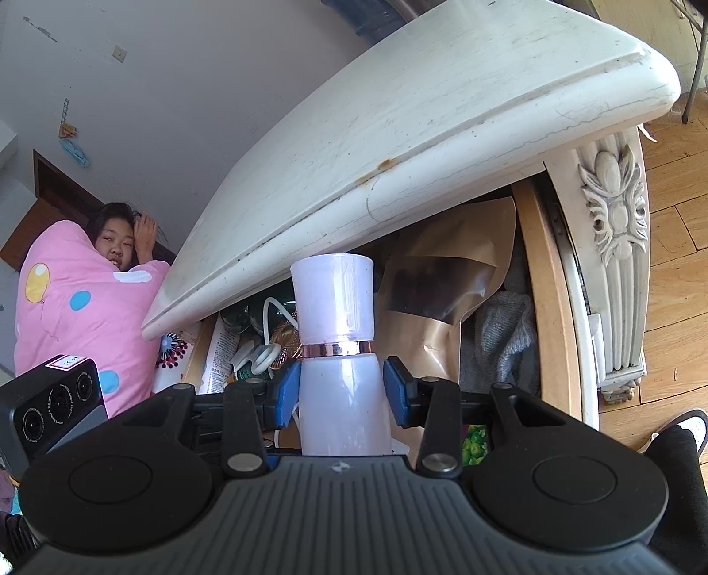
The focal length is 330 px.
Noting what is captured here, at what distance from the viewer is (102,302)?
1.960ft

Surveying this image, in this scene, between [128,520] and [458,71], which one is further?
[458,71]

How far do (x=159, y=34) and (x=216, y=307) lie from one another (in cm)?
153.0

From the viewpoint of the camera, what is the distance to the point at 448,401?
0.274 feet

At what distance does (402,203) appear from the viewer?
0.443ft

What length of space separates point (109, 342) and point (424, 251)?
2.219ft

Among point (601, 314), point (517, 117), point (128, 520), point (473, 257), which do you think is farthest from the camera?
point (601, 314)

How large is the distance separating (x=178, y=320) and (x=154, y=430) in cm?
28.2

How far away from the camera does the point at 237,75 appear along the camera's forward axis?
1.173 meters

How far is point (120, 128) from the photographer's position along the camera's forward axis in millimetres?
1440

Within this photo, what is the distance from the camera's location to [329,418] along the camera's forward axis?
0.115m

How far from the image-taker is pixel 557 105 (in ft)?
0.274

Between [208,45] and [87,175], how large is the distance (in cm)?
154.6

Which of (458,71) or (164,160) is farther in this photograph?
(164,160)

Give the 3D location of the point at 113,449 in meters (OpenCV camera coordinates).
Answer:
(-0.049, 0.034, 0.051)

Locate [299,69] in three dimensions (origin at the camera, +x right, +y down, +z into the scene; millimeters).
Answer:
(-184, -898, 1136)

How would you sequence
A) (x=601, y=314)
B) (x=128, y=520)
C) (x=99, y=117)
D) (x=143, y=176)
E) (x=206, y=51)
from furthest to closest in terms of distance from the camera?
(x=143, y=176), (x=99, y=117), (x=206, y=51), (x=601, y=314), (x=128, y=520)

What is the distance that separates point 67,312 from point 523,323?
81.4cm

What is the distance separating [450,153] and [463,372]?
4.56 inches

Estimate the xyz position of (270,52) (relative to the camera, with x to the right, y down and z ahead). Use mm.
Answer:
(-300, -961, 1076)

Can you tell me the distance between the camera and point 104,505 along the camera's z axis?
3.7 centimetres

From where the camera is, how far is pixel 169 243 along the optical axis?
7.875 feet

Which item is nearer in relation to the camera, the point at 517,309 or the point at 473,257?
the point at 517,309
